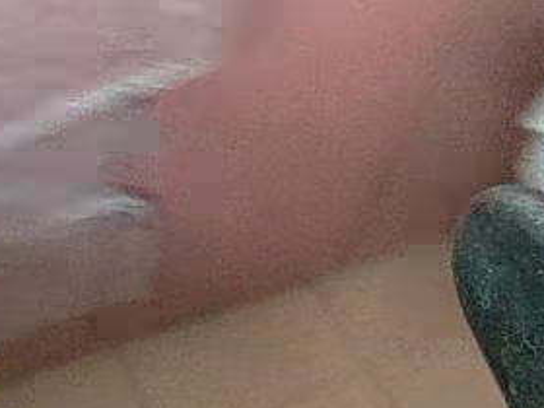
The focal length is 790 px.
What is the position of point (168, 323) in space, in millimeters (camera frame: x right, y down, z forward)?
(-129, 145, 944)

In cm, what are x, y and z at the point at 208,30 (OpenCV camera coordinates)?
(-4.6, -12.4, 54.9)

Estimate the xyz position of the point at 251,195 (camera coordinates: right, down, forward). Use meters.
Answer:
(-0.024, -0.010, 0.828)

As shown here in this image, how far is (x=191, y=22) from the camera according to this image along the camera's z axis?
532mm

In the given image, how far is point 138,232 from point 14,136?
23.9 centimetres

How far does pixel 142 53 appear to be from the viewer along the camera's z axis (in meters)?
0.54

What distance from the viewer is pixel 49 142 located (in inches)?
22.66

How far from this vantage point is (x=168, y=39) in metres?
0.54

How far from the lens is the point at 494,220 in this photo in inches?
3.90

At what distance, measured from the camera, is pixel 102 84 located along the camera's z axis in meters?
0.54

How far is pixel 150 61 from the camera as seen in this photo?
1.795 ft

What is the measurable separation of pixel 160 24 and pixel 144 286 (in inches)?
15.78

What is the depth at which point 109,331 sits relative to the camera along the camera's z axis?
0.89 m

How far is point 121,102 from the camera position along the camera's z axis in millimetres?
575
